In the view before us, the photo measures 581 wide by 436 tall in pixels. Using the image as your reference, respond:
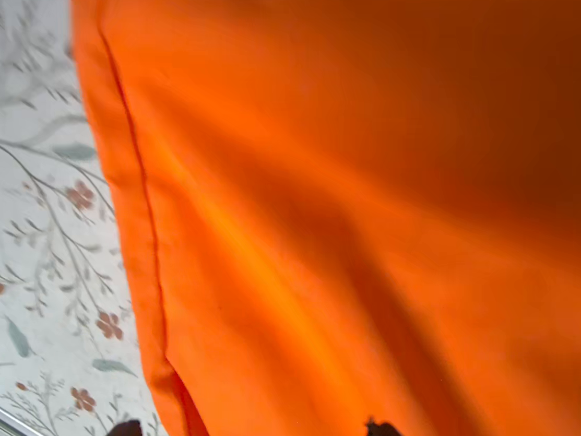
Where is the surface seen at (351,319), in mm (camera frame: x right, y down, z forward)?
(26, 43, 157)

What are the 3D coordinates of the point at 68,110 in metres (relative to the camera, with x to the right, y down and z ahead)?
(-0.112, -0.050, 0.170)

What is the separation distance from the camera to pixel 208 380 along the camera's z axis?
0.587ft

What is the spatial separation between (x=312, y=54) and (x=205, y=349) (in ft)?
0.45

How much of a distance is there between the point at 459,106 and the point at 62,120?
0.600 ft

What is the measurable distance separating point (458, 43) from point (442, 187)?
1.98 inches

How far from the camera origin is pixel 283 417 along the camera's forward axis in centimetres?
17.6

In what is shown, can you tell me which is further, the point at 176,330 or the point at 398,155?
the point at 176,330

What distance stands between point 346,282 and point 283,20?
10.3cm

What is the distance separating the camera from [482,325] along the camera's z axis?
0.514ft

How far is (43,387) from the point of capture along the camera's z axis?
0.22 m

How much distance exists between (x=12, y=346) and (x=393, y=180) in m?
0.26

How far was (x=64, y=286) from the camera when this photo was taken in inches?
7.74

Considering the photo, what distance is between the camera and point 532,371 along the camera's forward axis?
15.5 centimetres

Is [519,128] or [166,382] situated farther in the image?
[166,382]

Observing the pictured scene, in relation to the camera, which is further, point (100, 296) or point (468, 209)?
point (100, 296)

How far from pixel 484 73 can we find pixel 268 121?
0.08 metres

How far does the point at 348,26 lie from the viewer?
143 millimetres

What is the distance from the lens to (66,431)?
228mm

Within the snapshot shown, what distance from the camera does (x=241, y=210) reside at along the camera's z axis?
156mm

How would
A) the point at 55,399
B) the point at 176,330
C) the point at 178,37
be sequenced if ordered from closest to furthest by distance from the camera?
1. the point at 178,37
2. the point at 176,330
3. the point at 55,399

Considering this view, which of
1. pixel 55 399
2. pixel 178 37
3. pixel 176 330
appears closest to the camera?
pixel 178 37

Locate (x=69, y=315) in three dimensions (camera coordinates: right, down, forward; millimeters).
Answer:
(-137, 56, 202)
